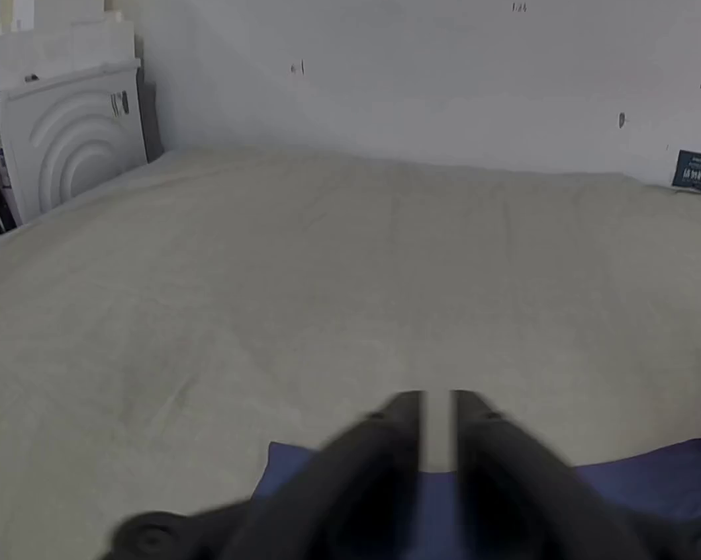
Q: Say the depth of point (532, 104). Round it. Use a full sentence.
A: The distance from the camera to point (532, 104) comes out to 87 centimetres.
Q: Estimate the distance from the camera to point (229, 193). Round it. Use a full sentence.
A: The image puts point (229, 193) at a depth of 79 centimetres.
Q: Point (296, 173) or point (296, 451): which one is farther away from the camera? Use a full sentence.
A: Looking at point (296, 173) and point (296, 451), the one further back is point (296, 173).
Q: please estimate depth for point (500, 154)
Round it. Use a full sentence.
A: The camera sees point (500, 154) at a depth of 97 centimetres.
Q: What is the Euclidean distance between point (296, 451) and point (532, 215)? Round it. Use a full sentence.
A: The Euclidean distance from point (296, 451) to point (532, 215) measures 59 centimetres.
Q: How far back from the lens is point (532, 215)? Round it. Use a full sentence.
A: Point (532, 215) lies at roughly 65 centimetres from the camera.
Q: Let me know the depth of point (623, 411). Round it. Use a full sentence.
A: The z-distance from the camera to point (623, 411) is 28 centimetres.
